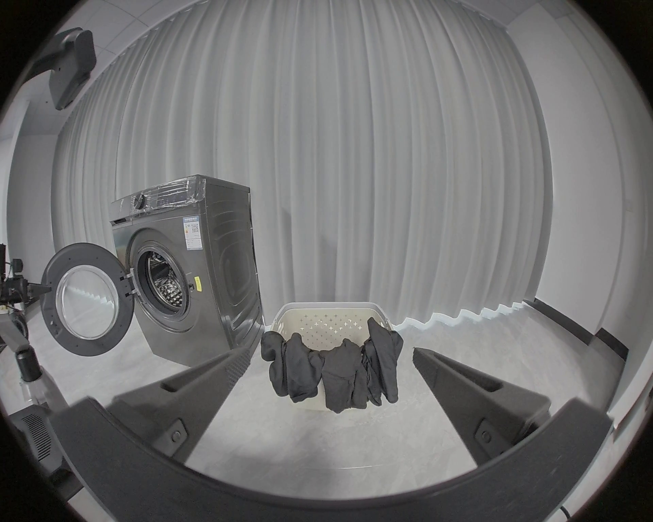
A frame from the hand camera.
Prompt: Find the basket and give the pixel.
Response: column 327, row 316

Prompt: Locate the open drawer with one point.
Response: No open drawer in view, so I can't say.

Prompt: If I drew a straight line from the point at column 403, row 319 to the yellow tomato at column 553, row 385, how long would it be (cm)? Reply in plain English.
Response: I can't spot any yellow tomato.

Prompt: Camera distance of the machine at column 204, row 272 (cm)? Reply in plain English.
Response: About 52.8 centimetres.

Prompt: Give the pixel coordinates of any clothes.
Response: column 334, row 374

